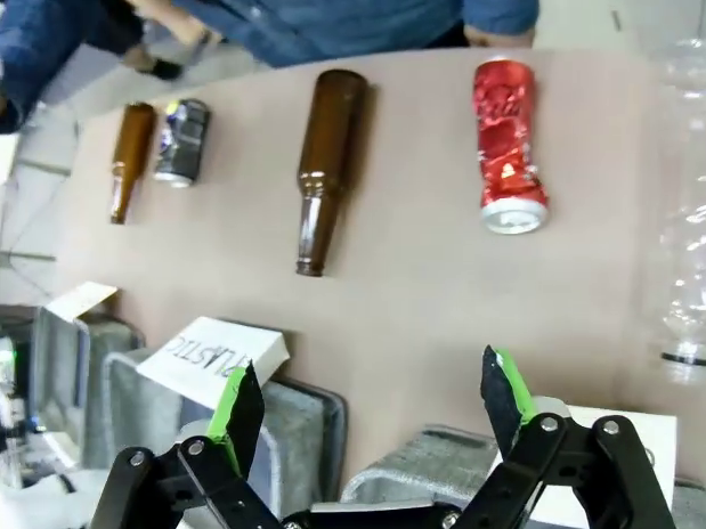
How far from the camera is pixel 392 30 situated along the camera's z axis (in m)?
0.402

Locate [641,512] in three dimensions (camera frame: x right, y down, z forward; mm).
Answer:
(60, 51, 60)

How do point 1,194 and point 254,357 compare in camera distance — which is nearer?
point 254,357

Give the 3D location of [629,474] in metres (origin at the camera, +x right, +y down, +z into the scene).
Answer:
(0.062, 0.047, 0.070)

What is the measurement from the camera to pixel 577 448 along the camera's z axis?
8.8 cm

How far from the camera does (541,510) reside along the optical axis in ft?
0.654

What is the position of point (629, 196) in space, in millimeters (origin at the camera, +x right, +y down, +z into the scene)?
(215, -54, 271)

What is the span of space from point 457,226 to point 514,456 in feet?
0.892

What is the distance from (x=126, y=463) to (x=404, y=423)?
0.294m

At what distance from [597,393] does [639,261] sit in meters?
0.106

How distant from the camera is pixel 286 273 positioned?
425mm

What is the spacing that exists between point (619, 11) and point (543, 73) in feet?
4.164

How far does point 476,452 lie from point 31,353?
1.789m

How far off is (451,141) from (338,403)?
0.847 feet

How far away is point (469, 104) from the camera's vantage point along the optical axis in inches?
13.51

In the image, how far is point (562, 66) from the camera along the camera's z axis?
0.302 meters

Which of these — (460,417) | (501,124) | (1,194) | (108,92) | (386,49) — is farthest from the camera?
(108,92)

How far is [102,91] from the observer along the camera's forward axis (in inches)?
91.52

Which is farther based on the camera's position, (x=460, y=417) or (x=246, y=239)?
(x=246, y=239)

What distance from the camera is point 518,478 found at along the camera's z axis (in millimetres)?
77

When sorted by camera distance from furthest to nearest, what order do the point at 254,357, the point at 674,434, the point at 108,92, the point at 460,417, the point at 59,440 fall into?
the point at 108,92, the point at 59,440, the point at 254,357, the point at 460,417, the point at 674,434

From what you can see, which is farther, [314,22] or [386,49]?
[386,49]

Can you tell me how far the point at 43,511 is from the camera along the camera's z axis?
505 mm
